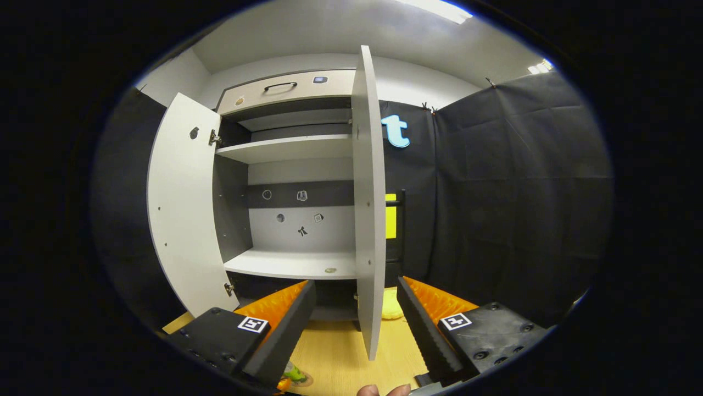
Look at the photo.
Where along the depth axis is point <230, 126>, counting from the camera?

50 centimeters.

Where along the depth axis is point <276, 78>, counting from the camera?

43 centimeters.

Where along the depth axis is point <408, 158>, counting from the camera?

113 centimeters.

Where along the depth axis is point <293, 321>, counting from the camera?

8 centimeters.

